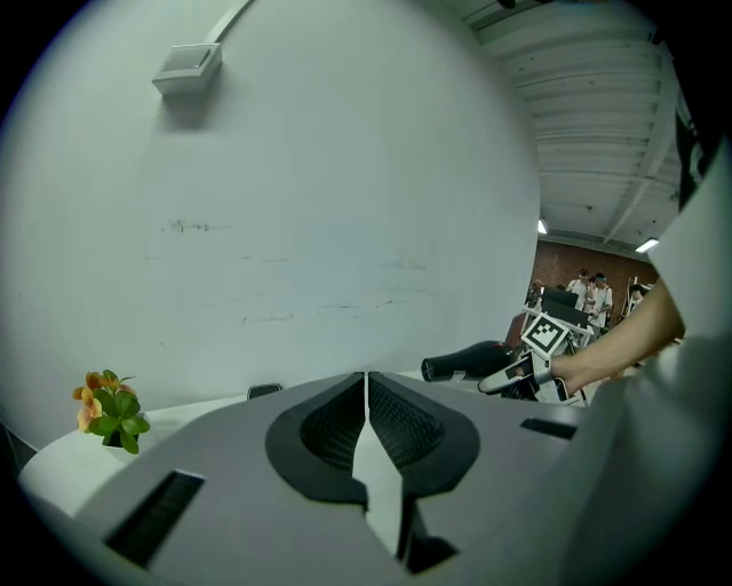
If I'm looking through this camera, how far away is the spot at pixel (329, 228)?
27.8 cm
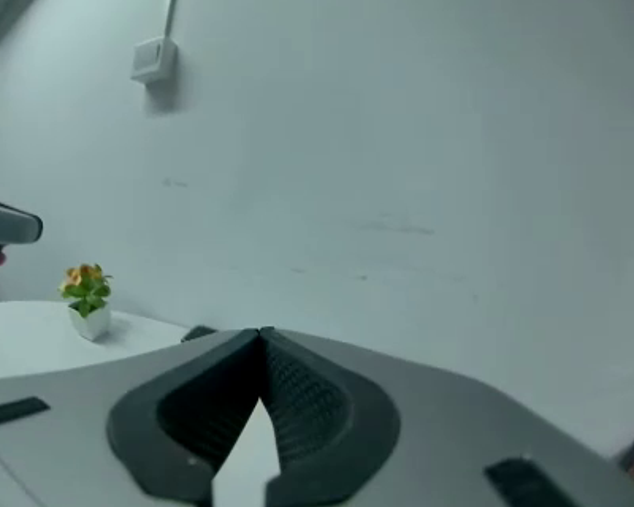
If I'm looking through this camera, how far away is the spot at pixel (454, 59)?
29.2 cm
